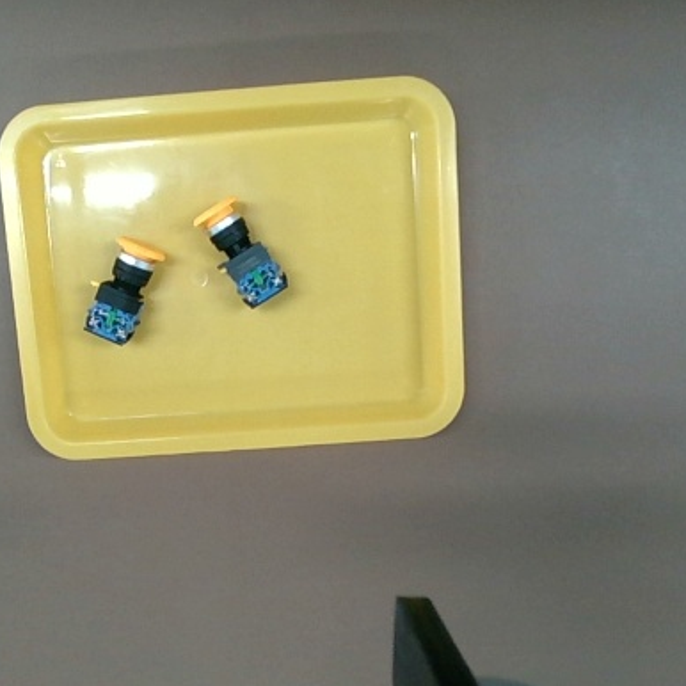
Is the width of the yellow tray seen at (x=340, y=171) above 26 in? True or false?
false
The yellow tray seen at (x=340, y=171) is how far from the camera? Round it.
21 in
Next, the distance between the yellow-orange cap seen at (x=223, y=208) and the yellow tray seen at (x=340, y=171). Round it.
4 in
